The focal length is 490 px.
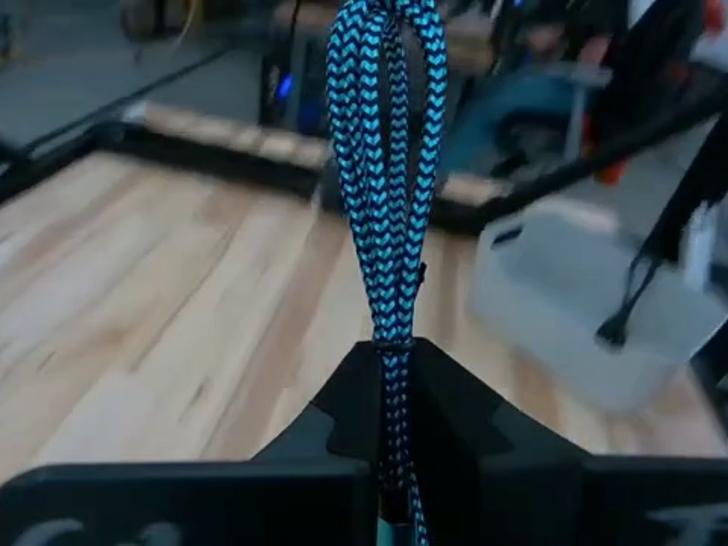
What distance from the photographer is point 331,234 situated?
573 mm

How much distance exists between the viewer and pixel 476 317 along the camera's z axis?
1.627 ft

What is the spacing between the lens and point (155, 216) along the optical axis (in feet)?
1.769

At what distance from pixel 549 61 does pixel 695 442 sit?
1.901 meters

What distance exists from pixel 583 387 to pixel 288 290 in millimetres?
279

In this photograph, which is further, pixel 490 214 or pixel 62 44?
pixel 62 44

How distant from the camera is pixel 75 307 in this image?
1.333ft

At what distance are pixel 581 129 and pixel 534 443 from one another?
232.5 cm

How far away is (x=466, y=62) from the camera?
1.649 meters

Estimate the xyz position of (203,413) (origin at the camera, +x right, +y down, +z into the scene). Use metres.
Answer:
(-0.116, 0.101, 0.347)

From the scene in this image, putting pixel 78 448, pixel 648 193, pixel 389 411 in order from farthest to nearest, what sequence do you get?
pixel 648 193, pixel 78 448, pixel 389 411

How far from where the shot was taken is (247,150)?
69.4cm

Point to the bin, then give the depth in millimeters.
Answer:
[598, 310], 521 millimeters

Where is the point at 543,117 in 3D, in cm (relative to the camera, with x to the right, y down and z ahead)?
(78.3, -68.1, 218.1)

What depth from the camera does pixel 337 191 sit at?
0.609m

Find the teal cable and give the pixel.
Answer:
(381, 181)

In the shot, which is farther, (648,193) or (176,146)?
(648,193)

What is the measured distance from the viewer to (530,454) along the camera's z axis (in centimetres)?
5.9

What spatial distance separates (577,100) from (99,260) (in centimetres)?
209.2
